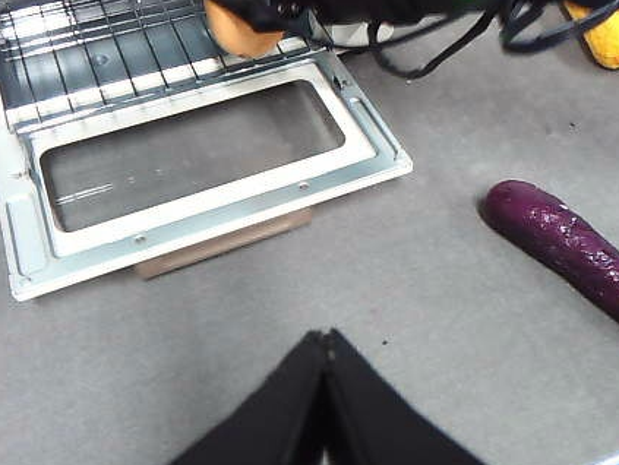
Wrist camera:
in the picture how much farther away the yellow-orange lumpy fruit at pixel [615, 35] is than the grey table at pixel [430, 304] 5 inches
What's the additional depth of pixel [224, 255] compared with pixel [379, 2]? 5 inches
depth check: pixel [543, 307] vs pixel [509, 119], which is farther Pixel [509, 119]
Depth of the brown potato at pixel [236, 27] from the viewer? 19 inches
When you look at this photo, can you tell me which of the two, pixel [567, 170] or pixel [62, 284], is positioned farther away from the camera that took it? Pixel [567, 170]
Length of the straight line joining the brown potato at pixel [236, 27] and the grey table at pixel [430, 304]? 10 inches
How far from the yellow-orange lumpy fruit at pixel [615, 35] is pixel [224, 255]? 16 inches
For this image, determine the depth of pixel [303, 414]. 4 inches
